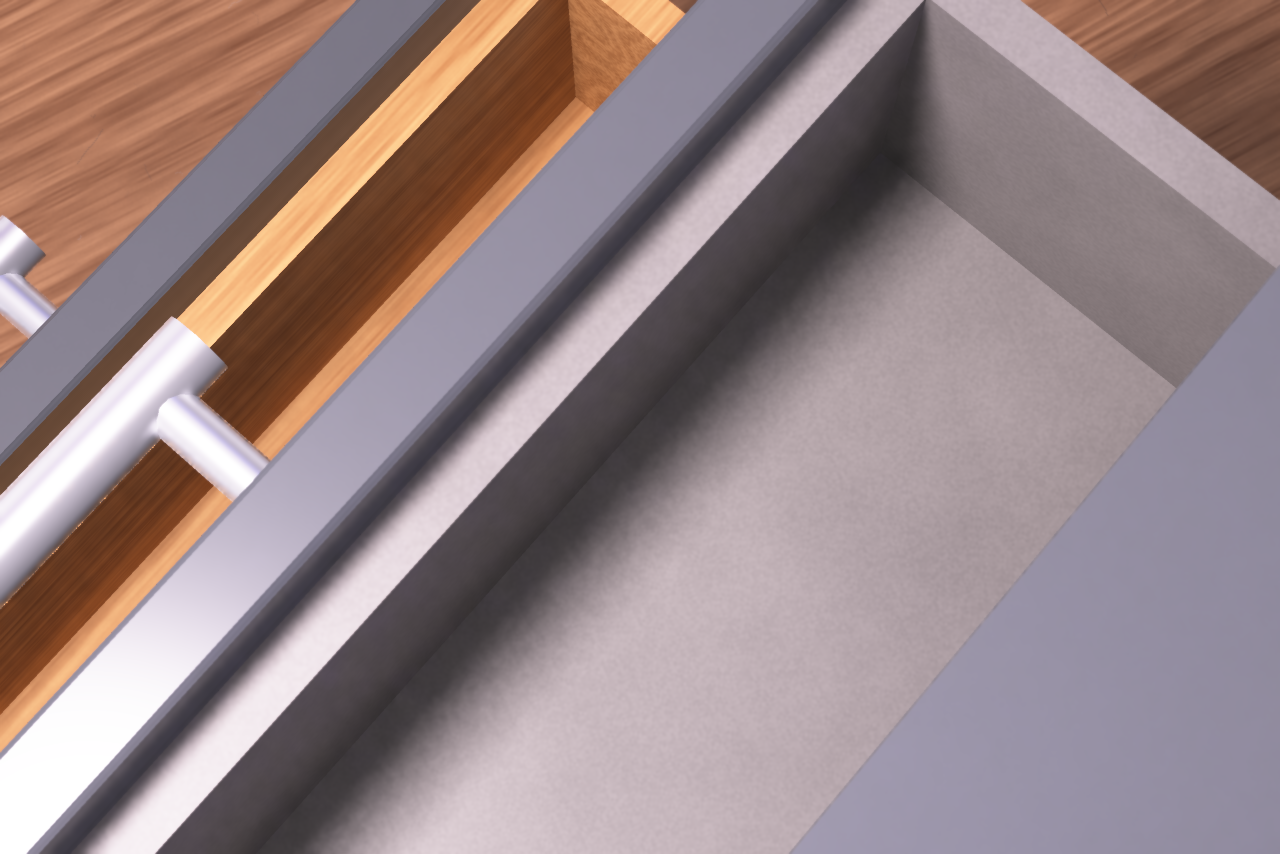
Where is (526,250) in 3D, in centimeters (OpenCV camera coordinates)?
(-1.4, -2.3, 27.2)

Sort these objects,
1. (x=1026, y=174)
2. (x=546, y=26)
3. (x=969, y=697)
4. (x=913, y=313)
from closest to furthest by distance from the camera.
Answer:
(x=969, y=697) < (x=1026, y=174) < (x=913, y=313) < (x=546, y=26)

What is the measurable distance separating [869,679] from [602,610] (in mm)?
43

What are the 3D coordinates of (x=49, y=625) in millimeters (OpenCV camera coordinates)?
(-113, 38, 408)

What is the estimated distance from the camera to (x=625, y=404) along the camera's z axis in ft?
1.055

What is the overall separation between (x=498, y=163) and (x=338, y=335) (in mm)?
48

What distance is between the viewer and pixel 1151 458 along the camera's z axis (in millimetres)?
254

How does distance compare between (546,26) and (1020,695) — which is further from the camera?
(546,26)

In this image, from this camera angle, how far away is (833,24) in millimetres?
294

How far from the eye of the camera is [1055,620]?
0.818 ft

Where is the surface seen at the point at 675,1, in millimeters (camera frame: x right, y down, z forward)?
(9, -113, 566)

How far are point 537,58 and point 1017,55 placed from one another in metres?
0.141

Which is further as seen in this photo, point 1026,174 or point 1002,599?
point 1026,174

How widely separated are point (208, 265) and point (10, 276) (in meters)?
0.051

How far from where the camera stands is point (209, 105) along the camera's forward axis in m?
0.559

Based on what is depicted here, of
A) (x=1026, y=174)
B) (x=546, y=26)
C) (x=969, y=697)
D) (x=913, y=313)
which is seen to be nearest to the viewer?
(x=969, y=697)

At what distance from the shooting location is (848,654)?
334mm

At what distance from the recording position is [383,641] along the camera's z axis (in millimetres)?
295

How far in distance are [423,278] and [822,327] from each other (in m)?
0.121

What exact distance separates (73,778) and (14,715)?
173mm

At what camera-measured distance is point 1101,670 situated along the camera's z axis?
0.248 meters

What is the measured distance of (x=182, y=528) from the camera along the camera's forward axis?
42.9 centimetres
